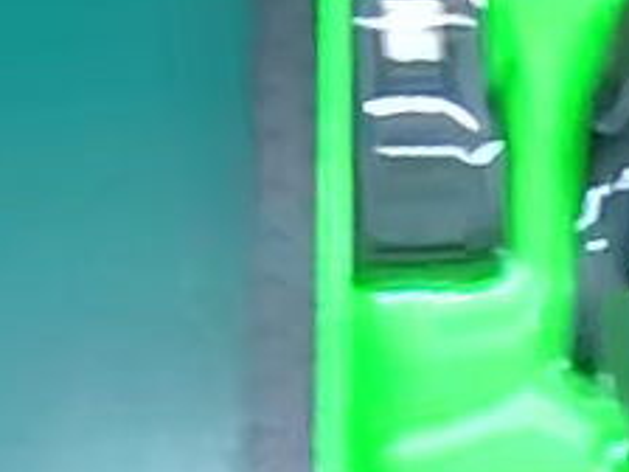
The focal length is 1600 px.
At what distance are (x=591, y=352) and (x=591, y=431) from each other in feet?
0.05

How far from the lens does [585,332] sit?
0.34 m

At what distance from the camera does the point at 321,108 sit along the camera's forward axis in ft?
1.04

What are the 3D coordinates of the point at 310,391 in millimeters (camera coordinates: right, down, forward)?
(-1, 29, 302)

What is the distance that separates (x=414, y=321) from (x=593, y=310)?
39mm

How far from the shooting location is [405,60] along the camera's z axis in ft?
1.09

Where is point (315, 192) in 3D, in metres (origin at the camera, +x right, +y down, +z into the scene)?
(0.000, -0.009, 0.311)

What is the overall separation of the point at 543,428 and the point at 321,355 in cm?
5.8

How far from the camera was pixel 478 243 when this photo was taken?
1.119 ft

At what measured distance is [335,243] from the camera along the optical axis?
0.31 meters

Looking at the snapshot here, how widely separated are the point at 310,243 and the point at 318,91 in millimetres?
31

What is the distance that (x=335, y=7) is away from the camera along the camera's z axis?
0.32m

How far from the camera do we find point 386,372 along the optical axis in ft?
1.12

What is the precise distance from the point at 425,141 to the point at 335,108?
2.6 centimetres

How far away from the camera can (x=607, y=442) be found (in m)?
0.33

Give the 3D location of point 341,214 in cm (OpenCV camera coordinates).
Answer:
(0.5, -0.4, 31.1)

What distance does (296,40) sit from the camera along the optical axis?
320 millimetres
